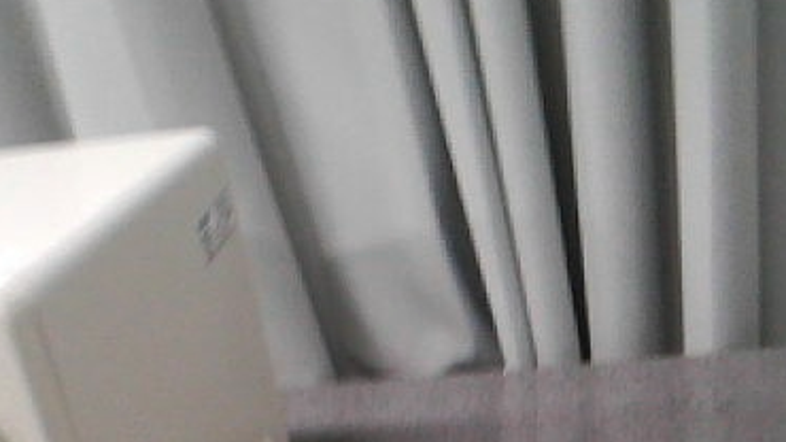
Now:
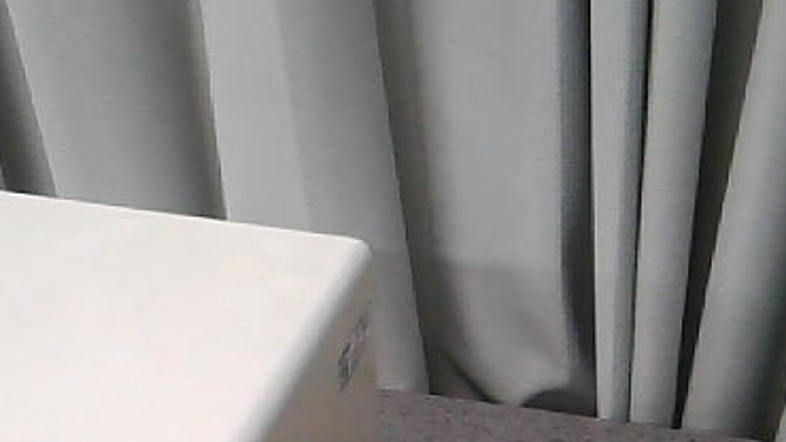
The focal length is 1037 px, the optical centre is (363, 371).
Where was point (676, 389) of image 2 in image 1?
[577, 329]
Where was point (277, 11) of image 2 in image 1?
[122, 11]
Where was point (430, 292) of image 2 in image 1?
[322, 285]
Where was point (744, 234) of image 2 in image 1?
[599, 141]
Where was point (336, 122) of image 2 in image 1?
[197, 113]
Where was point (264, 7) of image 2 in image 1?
[110, 10]
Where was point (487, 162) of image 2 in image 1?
[349, 132]
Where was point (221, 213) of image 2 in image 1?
hidden
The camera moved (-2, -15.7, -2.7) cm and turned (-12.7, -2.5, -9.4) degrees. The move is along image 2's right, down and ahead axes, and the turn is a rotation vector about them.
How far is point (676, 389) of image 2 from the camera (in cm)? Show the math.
Match in image 1: (577, 329)
Lens distortion: small
With the camera's turn undone = (577, 329) rotated by (12.7, 2.5, 9.4) degrees = (655, 134)
Disparity in y = 134 - 389 = -255 px
Pixels from centre = 134 - 371 = -237 px
Depth = (focal length · move down - pixels from centre · move ahead) / disparity = (1037 · (-15.7) - (-237) · (-2.7)) / (-255) = (-16280.9 - 639.9) / (-255) = -16920.8 / (-255) = 66.4 cm
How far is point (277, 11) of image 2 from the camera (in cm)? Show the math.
Match in image 1: (122, 11)
Lens distortion: small
With the camera's turn undone = (122, 11) rotated by (12.7, 2.5, 9.4) degrees = (233, -304)
Disparity in y = -304 - 11 = -315 px
Pixels from centre = -304 - 371 = -675 px
Depth = (focal length · move down - pixels from centre · move ahead) / disparity = (1037 · (-15.7) - (-675) · (-2.7)) / (-315) = (-16280.9 - 1822.5) / (-315) = -18103.4 / (-315) = 57.5 cm
